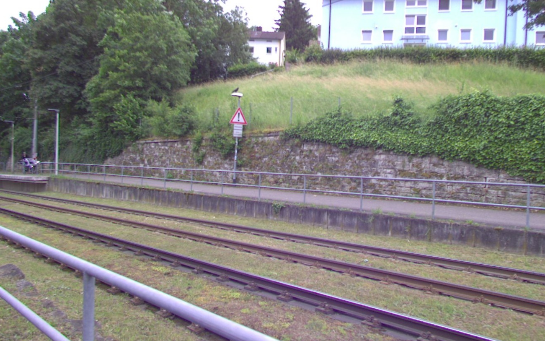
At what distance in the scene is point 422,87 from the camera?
18391 mm

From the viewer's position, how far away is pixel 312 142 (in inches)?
628

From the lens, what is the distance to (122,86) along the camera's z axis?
84.6ft

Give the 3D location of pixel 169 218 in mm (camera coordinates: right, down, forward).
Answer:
(-3445, 1560, 14615)

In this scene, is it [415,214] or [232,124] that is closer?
[415,214]

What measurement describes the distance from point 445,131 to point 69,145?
2977 cm

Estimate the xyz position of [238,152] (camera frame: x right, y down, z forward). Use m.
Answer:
(-1.52, -0.80, 18.94)

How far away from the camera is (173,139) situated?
76.4 feet

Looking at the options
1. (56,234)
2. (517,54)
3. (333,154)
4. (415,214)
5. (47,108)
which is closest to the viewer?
(415,214)

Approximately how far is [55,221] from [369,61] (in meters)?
20.3

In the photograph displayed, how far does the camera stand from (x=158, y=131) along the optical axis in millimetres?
23976

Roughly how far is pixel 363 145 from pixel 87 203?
14.8 m

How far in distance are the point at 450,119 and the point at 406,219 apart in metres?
4.01

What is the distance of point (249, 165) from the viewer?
59.8 ft

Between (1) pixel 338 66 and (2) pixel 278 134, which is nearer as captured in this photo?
(2) pixel 278 134

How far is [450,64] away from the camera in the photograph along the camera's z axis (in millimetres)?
27997

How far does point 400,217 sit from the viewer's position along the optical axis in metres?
9.99

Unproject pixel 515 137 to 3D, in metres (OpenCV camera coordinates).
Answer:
(6.44, -0.84, 10.57)

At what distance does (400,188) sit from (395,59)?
19.8 meters

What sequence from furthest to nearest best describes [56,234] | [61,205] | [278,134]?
[61,205] > [278,134] > [56,234]

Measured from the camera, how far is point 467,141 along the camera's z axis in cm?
1151

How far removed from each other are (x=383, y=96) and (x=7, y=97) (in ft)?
156

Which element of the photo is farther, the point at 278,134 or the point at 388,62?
the point at 388,62
